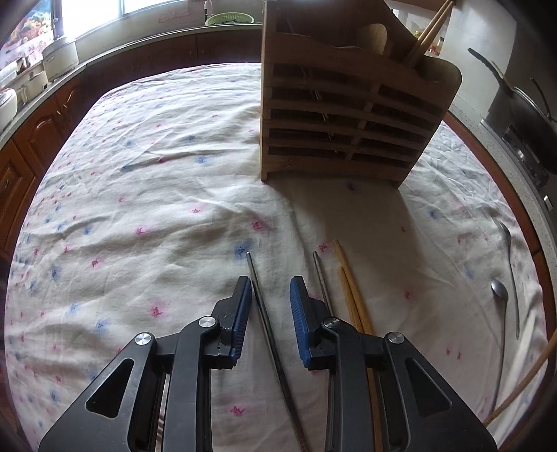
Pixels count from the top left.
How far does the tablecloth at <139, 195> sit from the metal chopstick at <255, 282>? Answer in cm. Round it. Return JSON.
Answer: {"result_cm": 12}
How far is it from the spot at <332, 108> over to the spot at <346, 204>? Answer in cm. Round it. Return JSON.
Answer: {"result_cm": 8}
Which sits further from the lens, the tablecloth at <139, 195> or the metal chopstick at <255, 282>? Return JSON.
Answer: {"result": "tablecloth"}
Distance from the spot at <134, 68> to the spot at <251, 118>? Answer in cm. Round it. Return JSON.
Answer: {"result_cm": 122}
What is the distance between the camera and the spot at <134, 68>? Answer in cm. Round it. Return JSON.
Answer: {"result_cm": 79}
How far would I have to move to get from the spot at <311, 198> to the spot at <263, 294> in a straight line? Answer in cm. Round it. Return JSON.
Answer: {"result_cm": 8}
